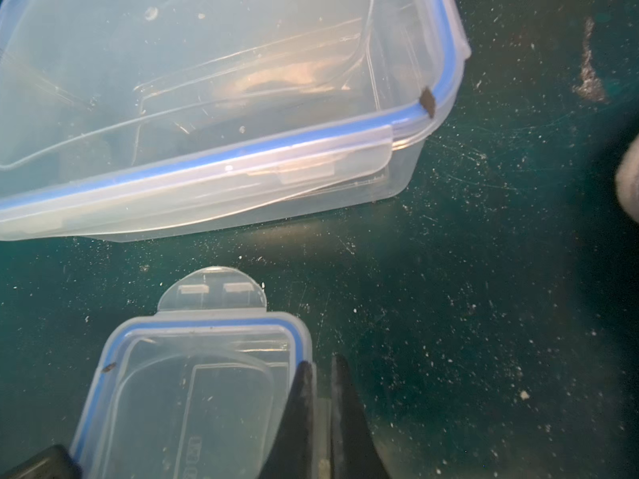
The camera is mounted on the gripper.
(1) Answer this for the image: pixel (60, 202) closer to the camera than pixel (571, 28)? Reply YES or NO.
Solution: YES
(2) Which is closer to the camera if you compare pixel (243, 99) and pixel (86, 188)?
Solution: Pixel (86, 188)
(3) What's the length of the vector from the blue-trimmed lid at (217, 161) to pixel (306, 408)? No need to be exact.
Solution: 3 inches
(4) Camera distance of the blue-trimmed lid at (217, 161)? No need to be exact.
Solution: 4 inches
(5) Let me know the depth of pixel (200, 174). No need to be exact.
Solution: 4 inches
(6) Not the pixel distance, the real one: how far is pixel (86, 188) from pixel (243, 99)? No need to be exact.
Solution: 5 inches
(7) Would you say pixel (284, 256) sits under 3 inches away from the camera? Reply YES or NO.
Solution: NO
